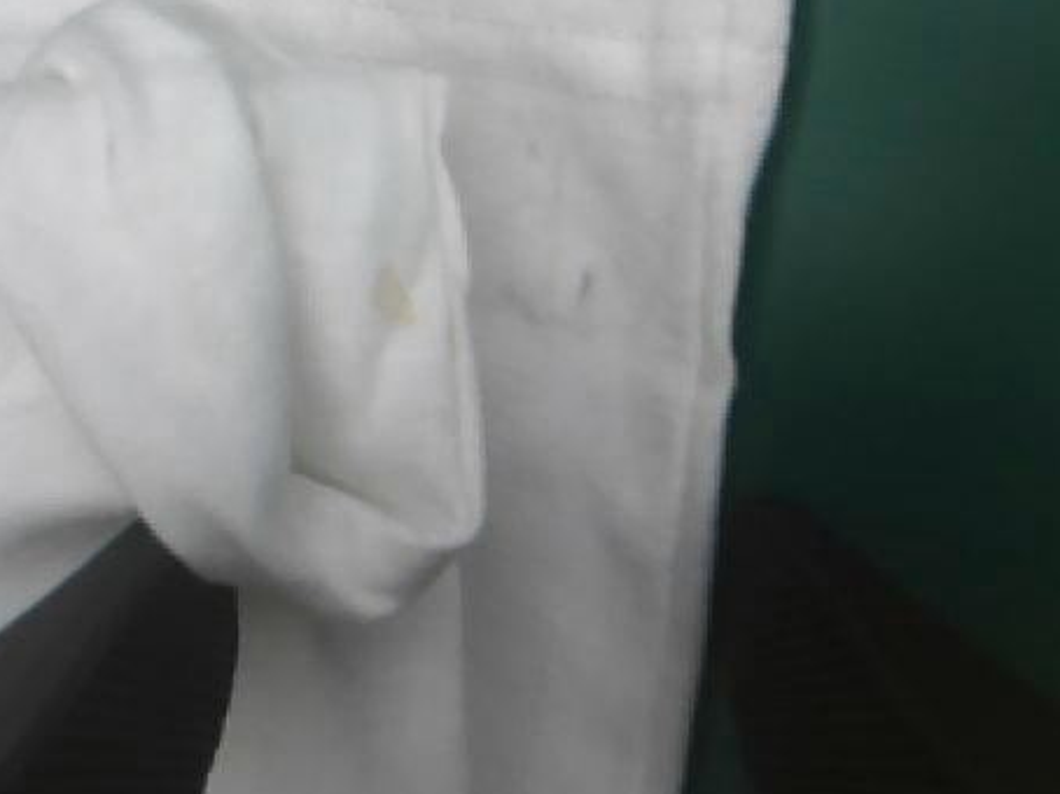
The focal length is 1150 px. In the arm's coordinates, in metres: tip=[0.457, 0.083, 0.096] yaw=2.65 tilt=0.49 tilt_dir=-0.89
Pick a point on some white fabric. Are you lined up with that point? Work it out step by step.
White fabric: pixel (96, 237)
Where the gripper would land: (513, 547)
Gap right in the image: about -0.031 m
Gap up in the image: about 0.036 m
Image right, in the arm's axes = (cos(yaw), sin(yaw)) = (cos(2.65), sin(2.65)) = (-0.882, 0.472)
Image up, in the arm's axes = (-sin(yaw), cos(yaw)) = (-0.472, -0.882)
Move = gap right * image right + gap up * image up = -0.031 * (-0.882, 0.472) + 0.036 * (-0.472, -0.882) = (0.010, -0.046) m
New position = tip + move = (0.457, 0.083) + (0.010, -0.046) = (0.467, 0.037) m
Distance to move = sqrt(0.010^2 + (-0.046)^2) = 0.047 m
Lined up (within 0.02 m)? 0.047 >= 0.02, so no
